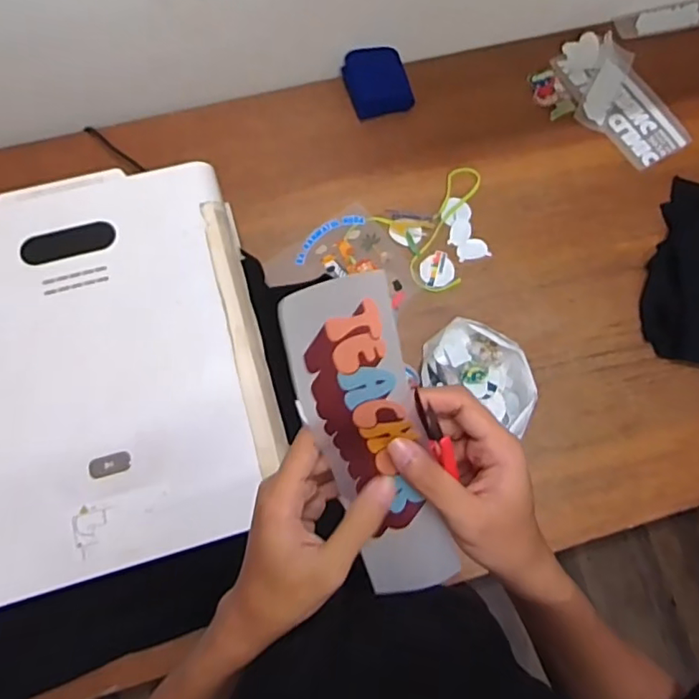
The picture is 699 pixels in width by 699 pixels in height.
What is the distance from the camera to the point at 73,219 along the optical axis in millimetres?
769

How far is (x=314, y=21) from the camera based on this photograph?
974 mm

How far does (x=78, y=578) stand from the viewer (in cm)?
64.4

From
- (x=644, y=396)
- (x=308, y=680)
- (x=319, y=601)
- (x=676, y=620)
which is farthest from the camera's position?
(x=676, y=620)

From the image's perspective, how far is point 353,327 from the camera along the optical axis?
0.300 metres

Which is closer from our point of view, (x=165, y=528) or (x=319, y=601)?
(x=319, y=601)

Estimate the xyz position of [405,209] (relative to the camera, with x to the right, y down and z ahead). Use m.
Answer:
(0.099, -0.246, 0.981)

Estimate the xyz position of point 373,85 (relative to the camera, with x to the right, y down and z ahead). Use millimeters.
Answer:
(44, -482, 1024)

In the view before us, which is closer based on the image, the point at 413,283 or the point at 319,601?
the point at 319,601

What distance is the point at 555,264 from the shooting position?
95.0cm

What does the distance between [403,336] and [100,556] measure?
529 millimetres

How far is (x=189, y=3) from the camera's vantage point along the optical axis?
867 millimetres

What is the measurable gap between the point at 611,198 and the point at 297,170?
1.858ft

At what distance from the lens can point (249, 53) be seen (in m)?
0.976

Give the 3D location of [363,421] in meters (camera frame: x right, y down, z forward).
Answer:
(0.008, 0.041, 0.311)

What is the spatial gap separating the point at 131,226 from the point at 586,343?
0.714 metres

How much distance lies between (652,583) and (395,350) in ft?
5.383

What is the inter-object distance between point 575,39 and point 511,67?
0.144 meters

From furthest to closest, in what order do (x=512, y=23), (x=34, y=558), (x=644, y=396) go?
1. (x=512, y=23)
2. (x=644, y=396)
3. (x=34, y=558)

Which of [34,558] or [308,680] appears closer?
[308,680]

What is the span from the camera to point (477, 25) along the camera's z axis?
104.8 cm

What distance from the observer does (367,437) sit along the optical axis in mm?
318

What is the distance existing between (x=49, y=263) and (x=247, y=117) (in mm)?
482
